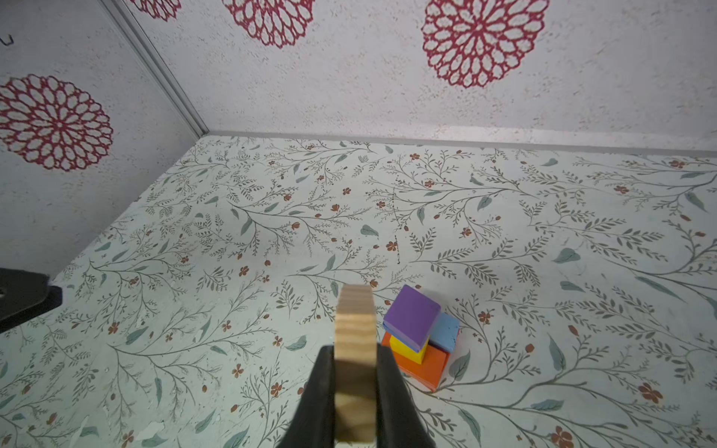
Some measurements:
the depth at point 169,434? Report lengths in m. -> Looks like 0.281 m.
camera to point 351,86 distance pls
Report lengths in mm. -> About 521 mm.
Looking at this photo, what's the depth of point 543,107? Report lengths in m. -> Roughly 0.430 m.
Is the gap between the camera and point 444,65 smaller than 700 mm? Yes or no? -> yes
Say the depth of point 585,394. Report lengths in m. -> 0.233 m, roughly.
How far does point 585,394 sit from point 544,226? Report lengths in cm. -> Close to 18.6 cm.
